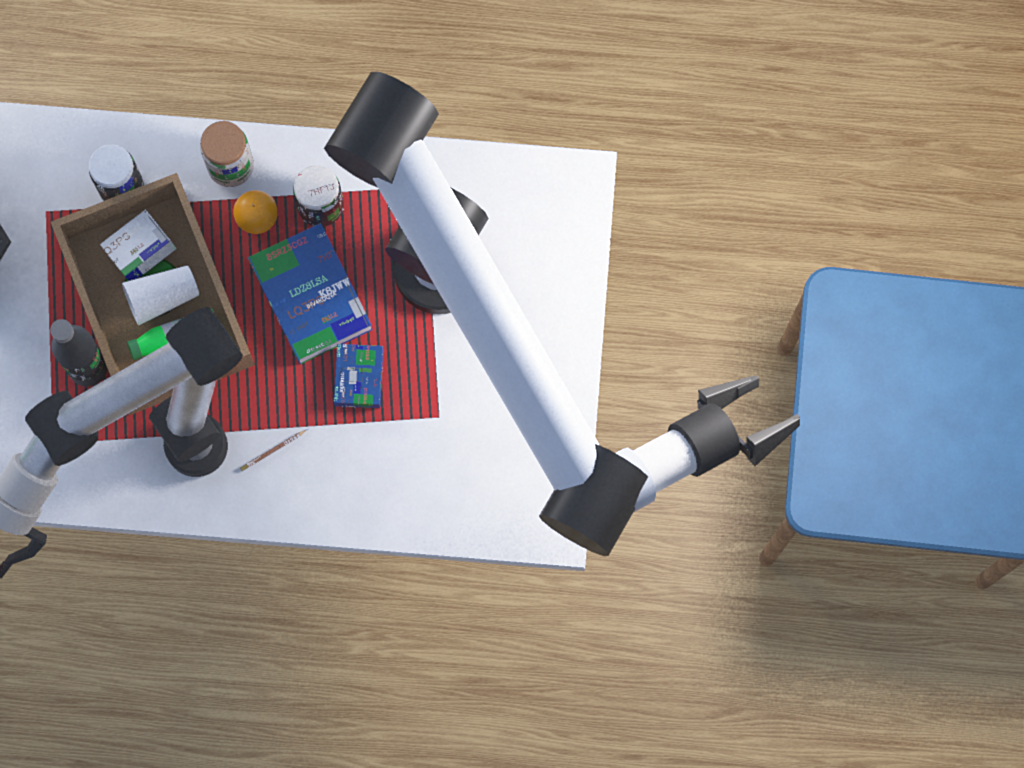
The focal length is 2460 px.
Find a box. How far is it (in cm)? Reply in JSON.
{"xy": [138, 246], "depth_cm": 364.2}
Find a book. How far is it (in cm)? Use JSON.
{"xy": [310, 293], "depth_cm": 366.5}
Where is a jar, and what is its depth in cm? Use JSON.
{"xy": [114, 171], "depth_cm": 361.8}
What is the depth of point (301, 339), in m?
3.650
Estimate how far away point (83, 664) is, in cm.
426.2
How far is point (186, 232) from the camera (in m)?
3.712
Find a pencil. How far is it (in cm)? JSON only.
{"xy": [272, 450], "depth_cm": 363.7}
